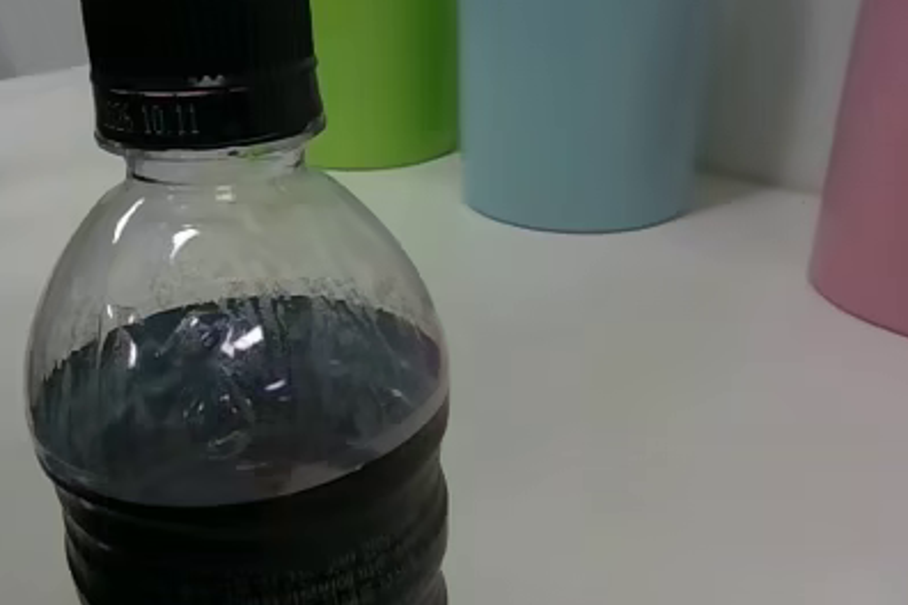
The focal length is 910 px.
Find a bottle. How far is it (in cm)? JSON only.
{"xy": [239, 415], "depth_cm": 12.2}
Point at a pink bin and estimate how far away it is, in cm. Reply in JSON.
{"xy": [883, 232], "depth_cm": 40.8}
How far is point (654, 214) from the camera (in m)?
0.541
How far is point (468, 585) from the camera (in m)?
0.282
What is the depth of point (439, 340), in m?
0.148
